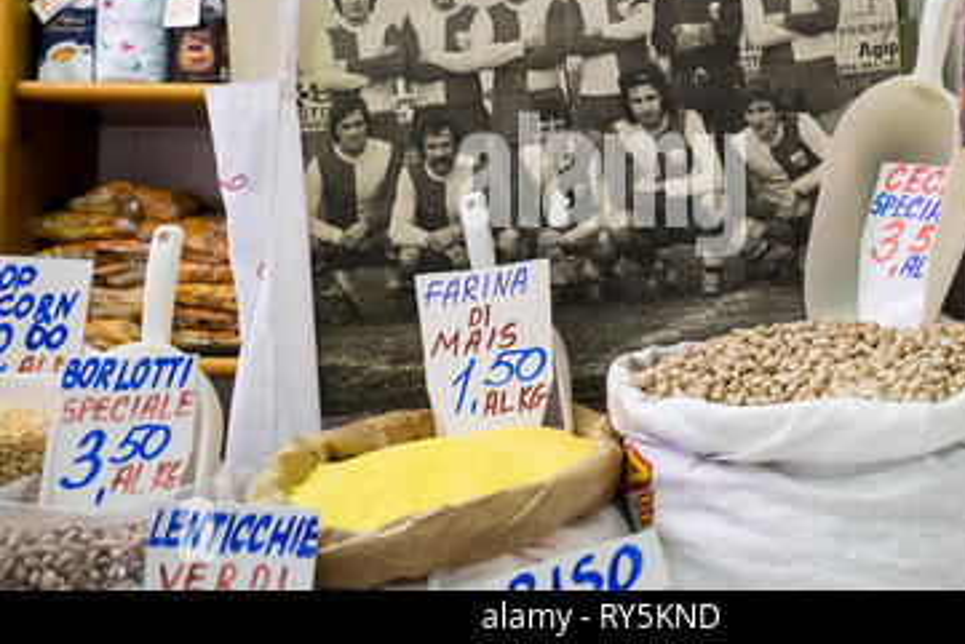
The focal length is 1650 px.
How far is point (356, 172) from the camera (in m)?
1.775
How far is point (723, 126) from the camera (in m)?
1.754
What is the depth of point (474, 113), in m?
1.780
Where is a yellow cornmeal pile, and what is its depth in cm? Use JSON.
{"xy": [434, 474], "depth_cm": 131.8}
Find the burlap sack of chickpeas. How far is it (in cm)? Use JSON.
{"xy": [848, 468], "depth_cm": 127.8}
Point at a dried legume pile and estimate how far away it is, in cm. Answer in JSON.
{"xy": [824, 364], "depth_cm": 135.5}
